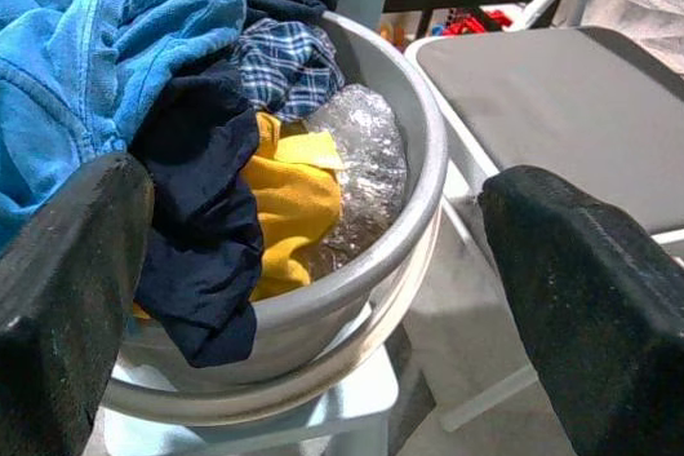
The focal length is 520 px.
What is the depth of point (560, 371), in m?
0.08
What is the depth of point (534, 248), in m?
0.08
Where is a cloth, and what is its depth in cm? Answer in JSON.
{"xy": [291, 70], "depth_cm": 34.4}
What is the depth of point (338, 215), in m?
0.32
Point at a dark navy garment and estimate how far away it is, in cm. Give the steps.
Location: (195, 141)
Edges: (192, 64), (202, 366)
Size in pixels = √((202 − 192)² + (366 − 64)²) = 302 px
Physical size ≈ 14.5 cm
Distance = focal length × physical size / size in pixels = 520 × 14.5 / 302 = 25.0 cm
